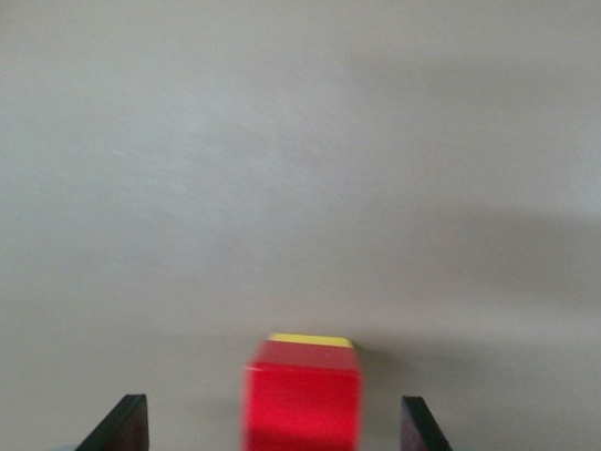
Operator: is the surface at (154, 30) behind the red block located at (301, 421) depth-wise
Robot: yes
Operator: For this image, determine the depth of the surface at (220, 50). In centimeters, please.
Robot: It's about 28.6 cm away.
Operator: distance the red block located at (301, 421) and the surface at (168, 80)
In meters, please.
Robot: That's roughly 0.226 m.
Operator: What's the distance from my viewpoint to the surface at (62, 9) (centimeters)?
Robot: 29.2 cm, roughly.
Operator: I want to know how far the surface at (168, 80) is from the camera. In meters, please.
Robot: Maybe 0.287 m.
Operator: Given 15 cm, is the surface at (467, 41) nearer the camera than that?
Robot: no
